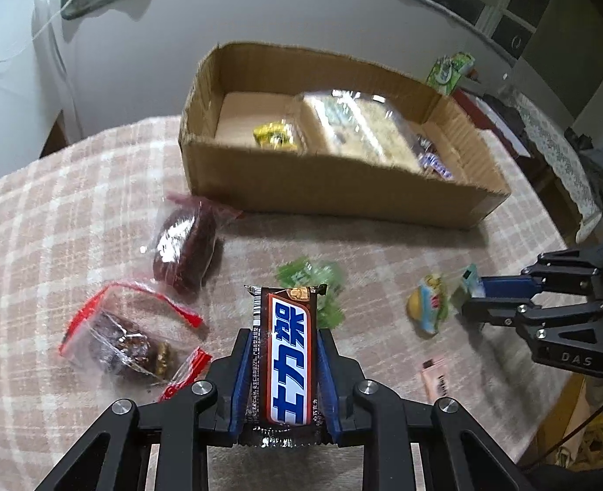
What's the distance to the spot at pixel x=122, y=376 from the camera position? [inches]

~4.4 in.

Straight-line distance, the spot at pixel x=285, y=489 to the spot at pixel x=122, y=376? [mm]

~110 mm.

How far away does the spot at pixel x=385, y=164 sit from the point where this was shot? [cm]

~14.2 cm.

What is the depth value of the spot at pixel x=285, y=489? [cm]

~9.9 cm.

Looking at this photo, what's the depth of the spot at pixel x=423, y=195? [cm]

~16.8 cm.

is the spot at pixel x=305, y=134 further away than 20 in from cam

No.

